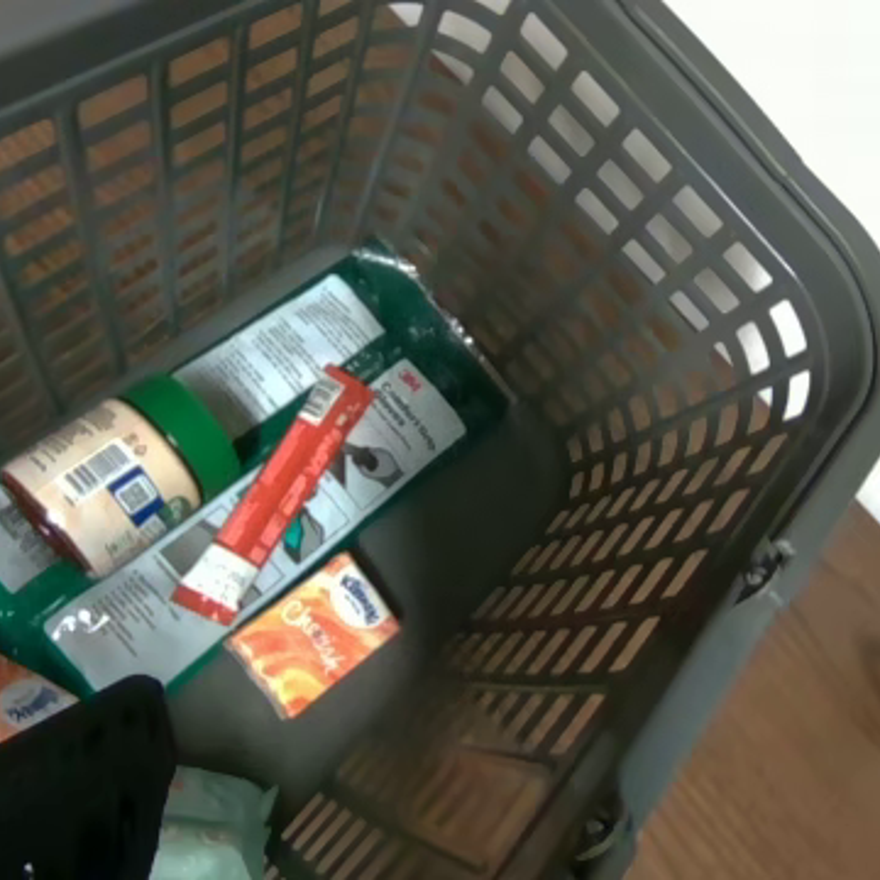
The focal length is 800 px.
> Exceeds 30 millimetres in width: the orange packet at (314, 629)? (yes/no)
Yes
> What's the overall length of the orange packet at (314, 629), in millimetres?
About 75 millimetres
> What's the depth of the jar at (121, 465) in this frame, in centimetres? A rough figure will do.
About 35 centimetres
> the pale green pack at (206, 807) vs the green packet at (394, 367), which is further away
The green packet
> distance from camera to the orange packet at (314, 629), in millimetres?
About 411 millimetres
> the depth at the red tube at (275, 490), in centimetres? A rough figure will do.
About 43 centimetres
